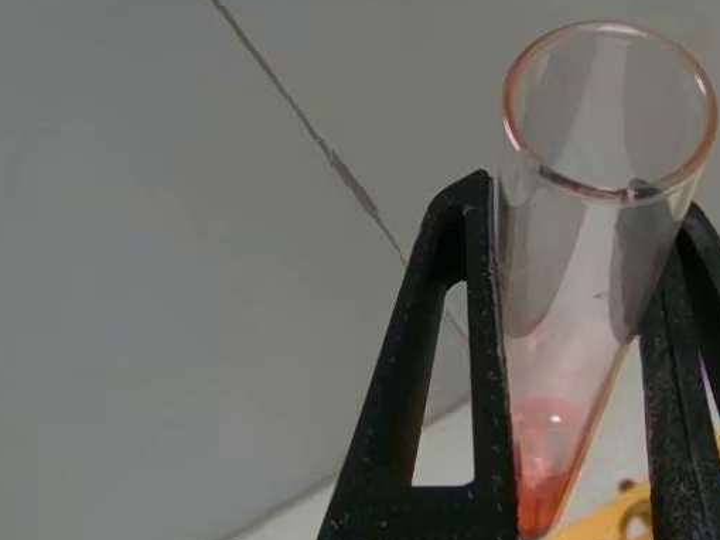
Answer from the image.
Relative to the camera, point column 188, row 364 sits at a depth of 21.4 in.
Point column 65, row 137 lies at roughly 18.1 in from the camera.
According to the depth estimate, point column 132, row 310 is 20.4 in from the camera.
